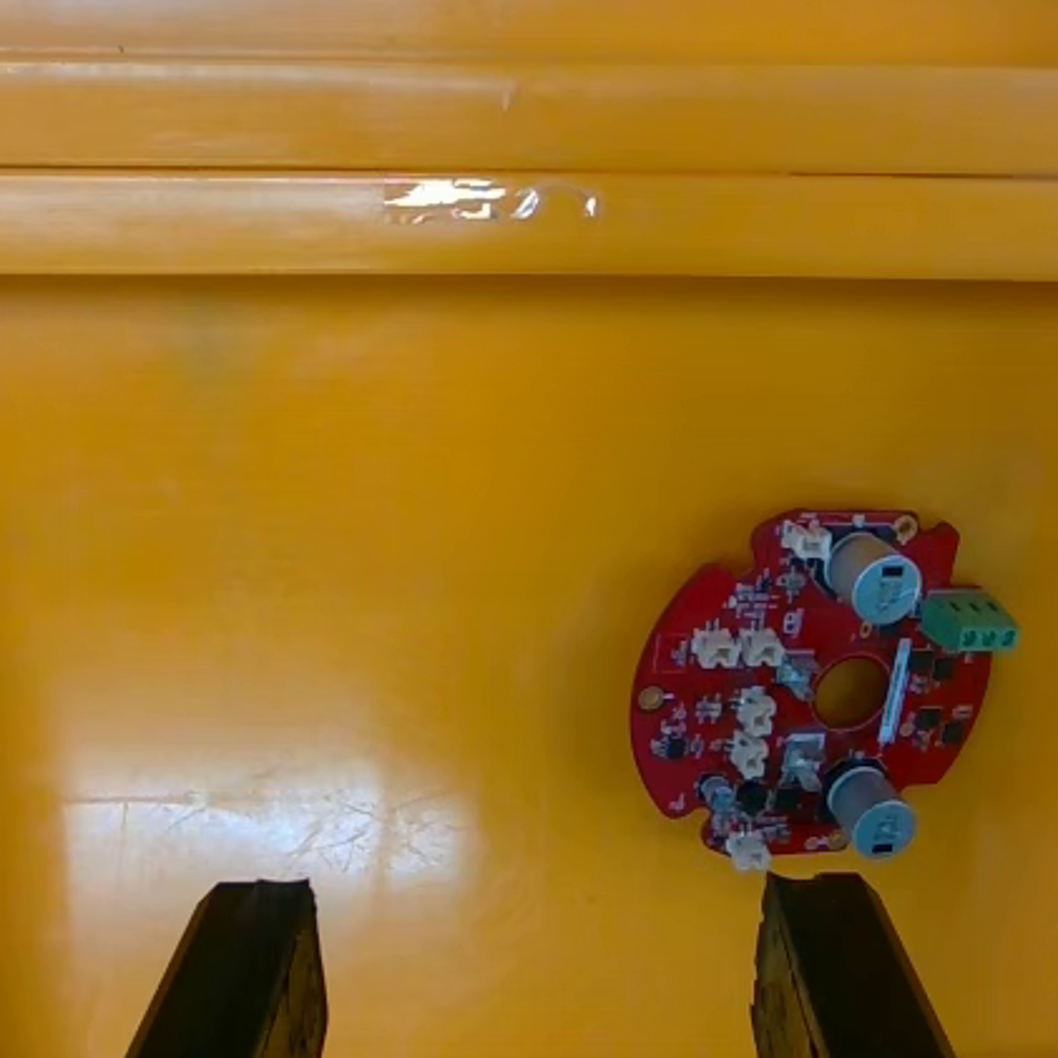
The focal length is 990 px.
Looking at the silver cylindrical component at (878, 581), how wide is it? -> 0.8 inches.
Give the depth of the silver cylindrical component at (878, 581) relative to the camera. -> 8.1 inches.
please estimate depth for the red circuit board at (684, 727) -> 8.9 inches.
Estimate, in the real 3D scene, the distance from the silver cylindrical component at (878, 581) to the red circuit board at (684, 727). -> 2.2 inches.
